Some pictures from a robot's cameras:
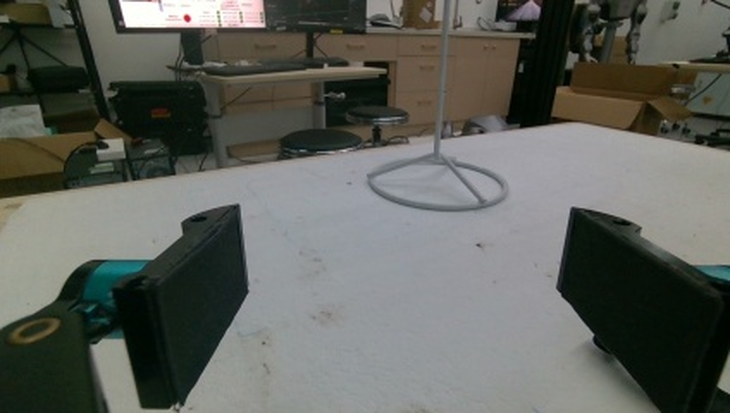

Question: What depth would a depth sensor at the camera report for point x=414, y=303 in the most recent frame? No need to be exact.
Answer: 203 millimeters, roughly.

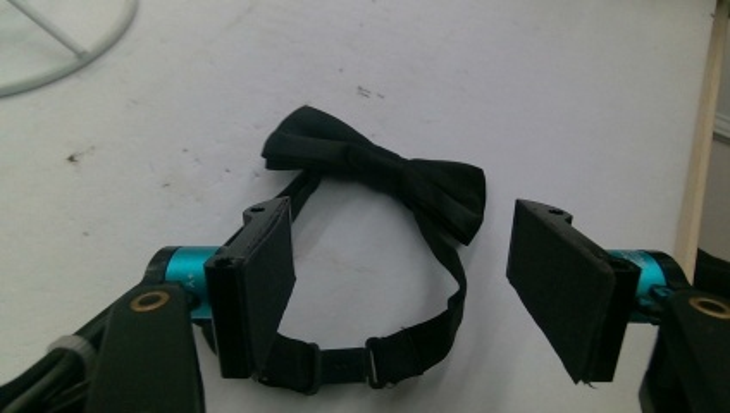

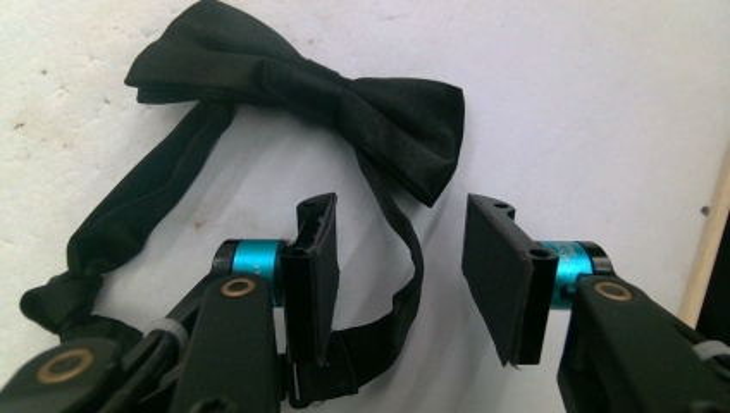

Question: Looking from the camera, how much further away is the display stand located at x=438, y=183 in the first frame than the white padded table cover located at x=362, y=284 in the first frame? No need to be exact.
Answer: It's 160 millimeters farther away.

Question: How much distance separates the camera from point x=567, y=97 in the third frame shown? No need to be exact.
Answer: Roughly 128 millimeters from the viewpoint.

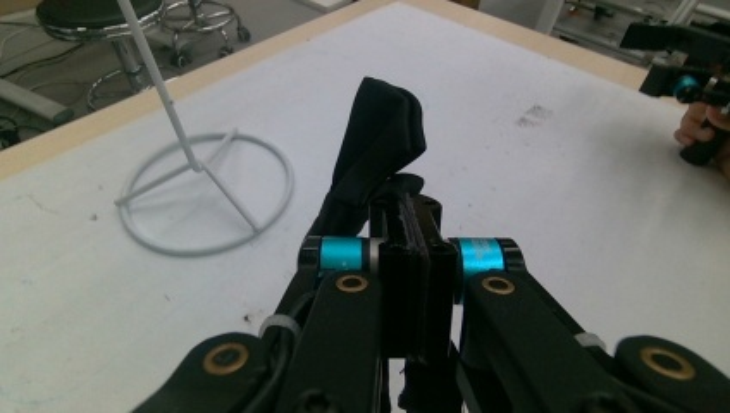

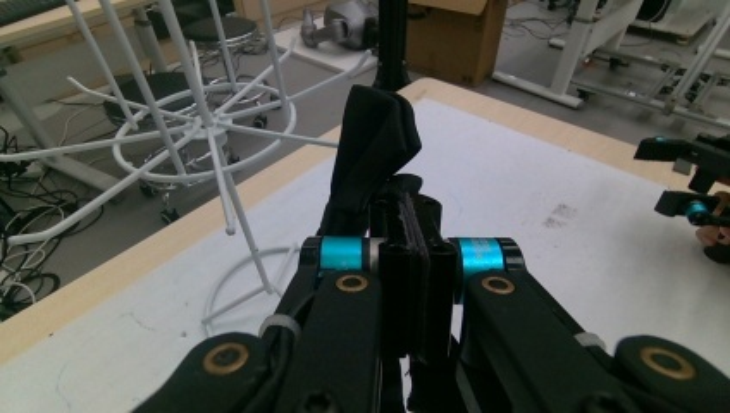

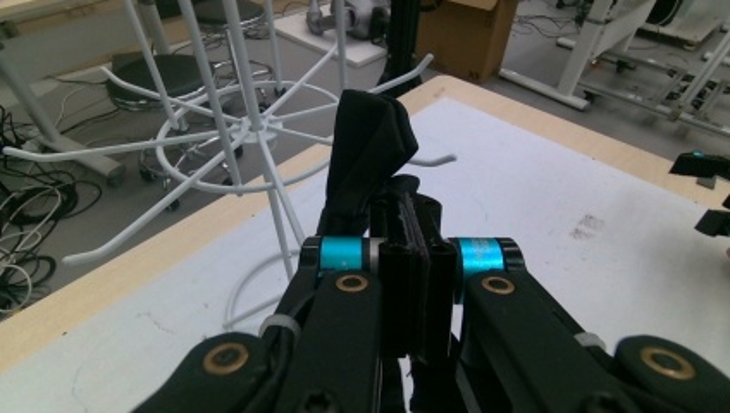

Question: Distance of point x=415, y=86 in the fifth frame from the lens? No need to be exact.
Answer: It's roughly 740 millimeters from the lens.

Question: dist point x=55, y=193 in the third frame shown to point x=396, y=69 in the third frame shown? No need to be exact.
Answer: Around 116 millimeters, point to point.

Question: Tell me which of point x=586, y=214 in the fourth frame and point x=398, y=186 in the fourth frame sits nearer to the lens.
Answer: That would be point x=398, y=186 in the fourth frame.

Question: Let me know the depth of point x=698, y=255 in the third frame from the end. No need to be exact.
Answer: Looks like 292 millimeters.

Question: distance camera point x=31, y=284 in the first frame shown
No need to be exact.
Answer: It's about 211 millimeters away.

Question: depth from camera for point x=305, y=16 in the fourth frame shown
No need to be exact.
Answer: I'd estimate 2014 millimeters.

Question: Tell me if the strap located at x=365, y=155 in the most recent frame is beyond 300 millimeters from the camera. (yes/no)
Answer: no

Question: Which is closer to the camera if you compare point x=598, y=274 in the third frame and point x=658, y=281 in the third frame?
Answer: Point x=598, y=274 in the third frame, by the look of it.

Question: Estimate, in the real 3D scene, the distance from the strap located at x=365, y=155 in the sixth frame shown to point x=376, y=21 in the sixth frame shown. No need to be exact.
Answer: 2354 millimeters or so.

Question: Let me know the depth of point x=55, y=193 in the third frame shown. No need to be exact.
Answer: Depth: 115 millimeters.

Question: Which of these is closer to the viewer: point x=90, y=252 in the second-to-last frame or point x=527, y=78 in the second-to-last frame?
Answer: point x=90, y=252 in the second-to-last frame

